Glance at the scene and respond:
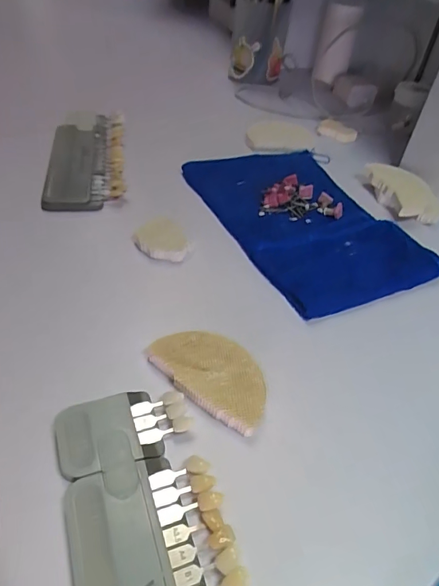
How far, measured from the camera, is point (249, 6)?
0.579 m

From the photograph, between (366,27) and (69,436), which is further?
(366,27)

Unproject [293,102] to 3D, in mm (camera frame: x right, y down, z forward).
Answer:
(103, -266, 607)

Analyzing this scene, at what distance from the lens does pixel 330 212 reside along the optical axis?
39.2 centimetres

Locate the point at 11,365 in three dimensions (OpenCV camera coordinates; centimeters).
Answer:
(-29.6, 10.3, 62.1)

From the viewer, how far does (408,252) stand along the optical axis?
353 mm

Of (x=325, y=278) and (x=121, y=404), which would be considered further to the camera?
(x=325, y=278)

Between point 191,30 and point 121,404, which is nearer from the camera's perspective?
point 121,404

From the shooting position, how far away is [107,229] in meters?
0.526

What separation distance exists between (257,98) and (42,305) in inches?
16.49

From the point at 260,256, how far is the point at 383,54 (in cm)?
48.8

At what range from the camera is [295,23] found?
0.611 meters

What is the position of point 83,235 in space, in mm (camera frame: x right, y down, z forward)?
(-166, -70, 532)

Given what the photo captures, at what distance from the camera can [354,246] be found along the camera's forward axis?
357 millimetres

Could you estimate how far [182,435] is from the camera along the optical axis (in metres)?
0.229

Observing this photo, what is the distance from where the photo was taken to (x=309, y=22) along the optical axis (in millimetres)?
632

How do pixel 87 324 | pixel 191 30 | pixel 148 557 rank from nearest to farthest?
pixel 148 557, pixel 87 324, pixel 191 30

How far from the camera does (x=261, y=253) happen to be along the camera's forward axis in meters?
0.332

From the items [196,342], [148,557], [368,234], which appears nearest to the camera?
[148,557]

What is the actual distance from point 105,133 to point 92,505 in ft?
1.259

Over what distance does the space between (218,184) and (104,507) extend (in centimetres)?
30.1

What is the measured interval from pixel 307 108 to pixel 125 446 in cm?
55.0

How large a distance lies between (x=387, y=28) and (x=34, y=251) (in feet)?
1.870
